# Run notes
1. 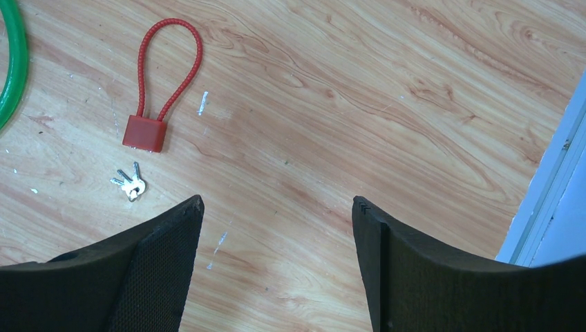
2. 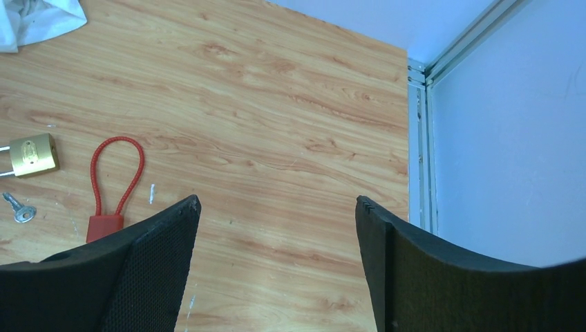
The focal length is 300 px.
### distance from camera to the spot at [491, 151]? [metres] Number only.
0.462

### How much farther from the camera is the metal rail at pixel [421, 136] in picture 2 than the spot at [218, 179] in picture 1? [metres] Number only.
0.264

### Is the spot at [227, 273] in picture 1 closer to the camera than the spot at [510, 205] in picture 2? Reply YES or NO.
YES

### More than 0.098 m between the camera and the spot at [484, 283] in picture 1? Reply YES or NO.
NO

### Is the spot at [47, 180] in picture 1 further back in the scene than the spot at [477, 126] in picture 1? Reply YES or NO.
NO

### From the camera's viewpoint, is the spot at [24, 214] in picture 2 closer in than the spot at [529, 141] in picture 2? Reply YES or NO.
YES

